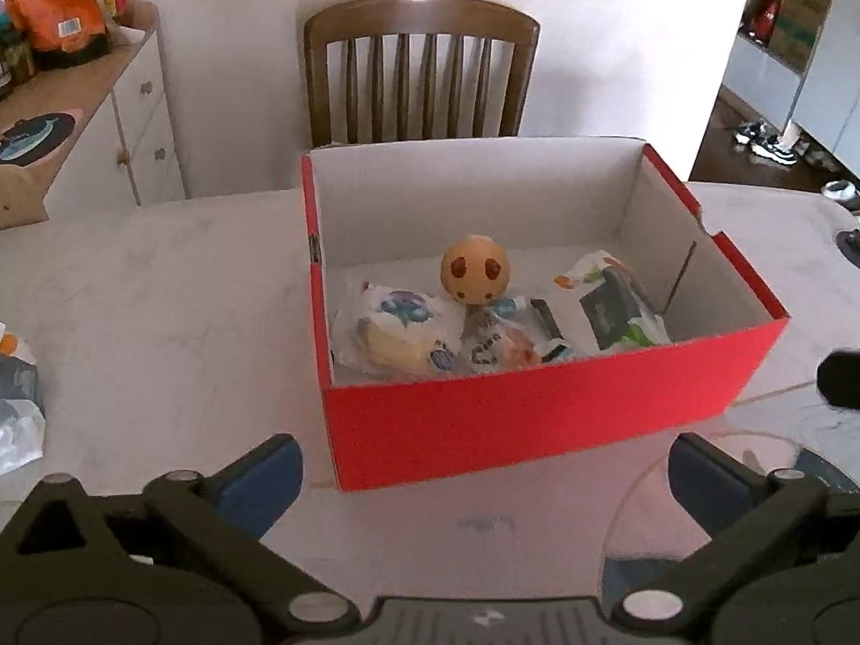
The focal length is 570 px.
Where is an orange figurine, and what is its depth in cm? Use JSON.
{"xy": [473, 265], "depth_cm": 36.2}
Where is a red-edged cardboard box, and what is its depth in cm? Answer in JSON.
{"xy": [384, 206], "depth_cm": 42.7}
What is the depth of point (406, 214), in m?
0.438
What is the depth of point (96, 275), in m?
0.414
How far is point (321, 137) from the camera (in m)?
1.071
